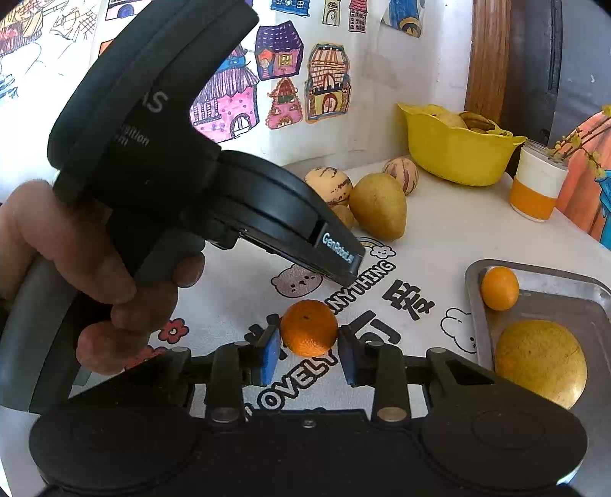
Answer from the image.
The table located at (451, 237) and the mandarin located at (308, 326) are 8.5 in apart.
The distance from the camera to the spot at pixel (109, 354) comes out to 3.2 in.
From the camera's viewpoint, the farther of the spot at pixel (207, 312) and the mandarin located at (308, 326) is the spot at pixel (207, 312).
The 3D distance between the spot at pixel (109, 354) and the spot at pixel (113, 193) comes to 2.3 in.
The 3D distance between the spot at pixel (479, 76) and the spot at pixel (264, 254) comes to 20.2 in.
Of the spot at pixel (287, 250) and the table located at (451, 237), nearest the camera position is the spot at pixel (287, 250).
